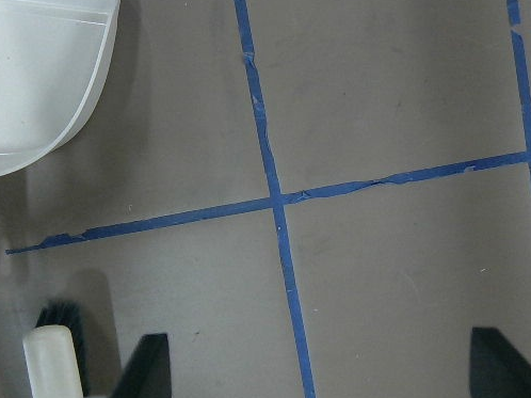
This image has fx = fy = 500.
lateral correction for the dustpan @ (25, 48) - Left
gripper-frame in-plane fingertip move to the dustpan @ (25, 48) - Left 23.5 cm, then up 12.7 cm
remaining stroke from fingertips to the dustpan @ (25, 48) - 28.7 cm
